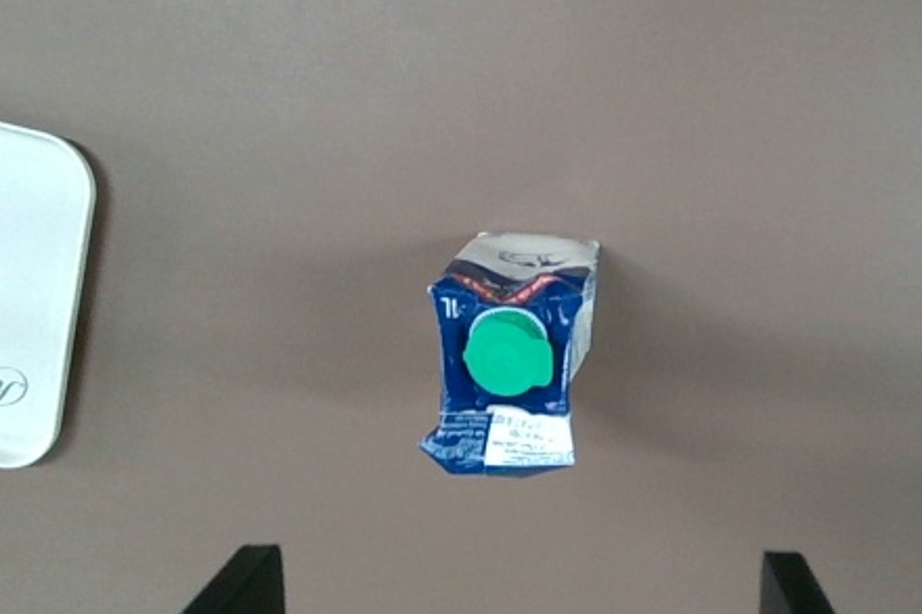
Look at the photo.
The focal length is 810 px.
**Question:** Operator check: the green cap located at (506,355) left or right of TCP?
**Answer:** left

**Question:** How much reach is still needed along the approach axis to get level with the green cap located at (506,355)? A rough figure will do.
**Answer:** 6 inches

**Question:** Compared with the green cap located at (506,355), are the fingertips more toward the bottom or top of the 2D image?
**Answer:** bottom

